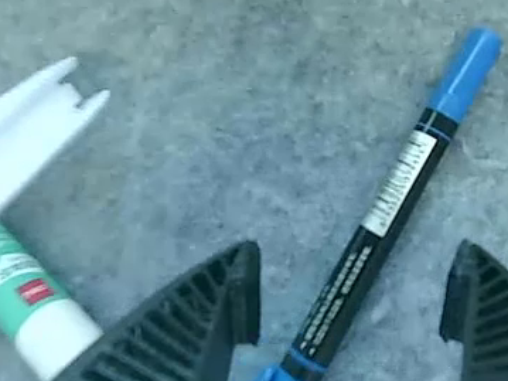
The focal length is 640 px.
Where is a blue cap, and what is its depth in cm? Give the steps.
Position in the image: (466, 74)
Opposite edges: (443, 114), (490, 29)
Apparent size = √((490 − 443)² + (114 − 29)²) = 97 px
Real size ≈ 2.7 cm
Depth = focal length × real size / apparent size = 640 × 2.7 / 97 = 17.8 cm
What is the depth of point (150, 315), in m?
0.11
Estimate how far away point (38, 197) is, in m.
0.24
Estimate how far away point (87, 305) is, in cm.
21.1
